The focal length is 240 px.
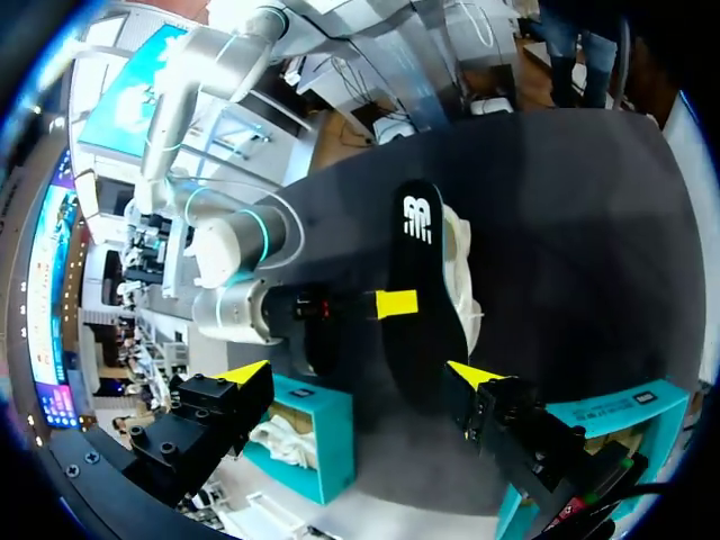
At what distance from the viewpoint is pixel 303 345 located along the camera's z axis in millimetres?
253

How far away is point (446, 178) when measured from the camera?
47.3cm

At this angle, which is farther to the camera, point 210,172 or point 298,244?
point 210,172

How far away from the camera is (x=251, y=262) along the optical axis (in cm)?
36.1

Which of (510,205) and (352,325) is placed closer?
(510,205)

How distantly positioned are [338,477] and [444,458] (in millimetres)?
264

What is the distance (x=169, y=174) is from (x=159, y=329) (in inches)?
154.48

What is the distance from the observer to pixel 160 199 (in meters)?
0.42

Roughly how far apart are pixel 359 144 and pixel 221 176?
255.6cm

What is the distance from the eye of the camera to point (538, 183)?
1.162 feet

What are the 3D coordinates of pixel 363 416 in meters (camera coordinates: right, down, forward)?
(0.014, 0.343, 0.507)

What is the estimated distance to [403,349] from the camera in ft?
0.78

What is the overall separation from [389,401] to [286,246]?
54.1cm

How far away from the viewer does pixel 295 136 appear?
1.96m

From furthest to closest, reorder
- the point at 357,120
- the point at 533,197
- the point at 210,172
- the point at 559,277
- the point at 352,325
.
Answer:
the point at 210,172
the point at 357,120
the point at 352,325
the point at 533,197
the point at 559,277

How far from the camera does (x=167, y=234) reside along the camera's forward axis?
7.734 feet

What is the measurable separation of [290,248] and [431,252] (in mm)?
568

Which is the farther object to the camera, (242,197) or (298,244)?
(242,197)

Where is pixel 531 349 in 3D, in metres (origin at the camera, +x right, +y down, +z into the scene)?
(0.319, 0.136, 0.338)

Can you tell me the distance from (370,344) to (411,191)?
14.66 inches

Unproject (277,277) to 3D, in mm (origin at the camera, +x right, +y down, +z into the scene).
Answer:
(-261, 6, 739)

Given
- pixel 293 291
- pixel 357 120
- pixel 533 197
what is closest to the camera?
pixel 293 291

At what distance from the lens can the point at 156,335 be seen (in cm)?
292.1
